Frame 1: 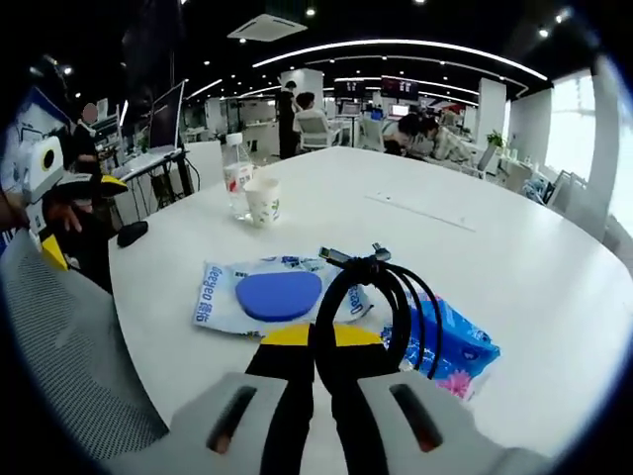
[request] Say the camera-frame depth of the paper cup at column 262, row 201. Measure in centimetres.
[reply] 36.3
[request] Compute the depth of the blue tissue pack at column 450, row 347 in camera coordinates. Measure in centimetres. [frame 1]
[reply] 15.6
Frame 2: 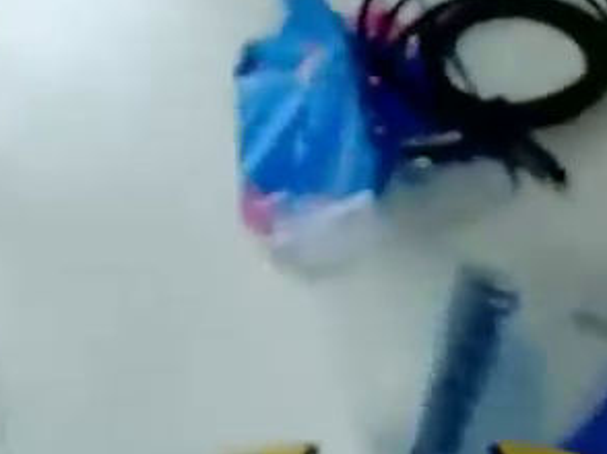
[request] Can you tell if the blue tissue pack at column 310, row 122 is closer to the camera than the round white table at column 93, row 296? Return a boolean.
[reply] true
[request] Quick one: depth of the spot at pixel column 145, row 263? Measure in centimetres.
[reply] 22.5
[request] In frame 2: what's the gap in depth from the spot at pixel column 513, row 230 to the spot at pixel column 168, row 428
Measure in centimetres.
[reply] 3.2
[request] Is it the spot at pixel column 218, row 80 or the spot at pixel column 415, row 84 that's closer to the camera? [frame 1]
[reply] spot at pixel column 415, row 84
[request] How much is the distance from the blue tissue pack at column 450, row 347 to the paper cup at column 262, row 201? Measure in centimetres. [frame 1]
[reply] 35.6
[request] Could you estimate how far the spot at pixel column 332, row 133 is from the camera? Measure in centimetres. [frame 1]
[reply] 278.4
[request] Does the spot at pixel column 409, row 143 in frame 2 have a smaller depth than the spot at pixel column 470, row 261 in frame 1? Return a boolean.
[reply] true
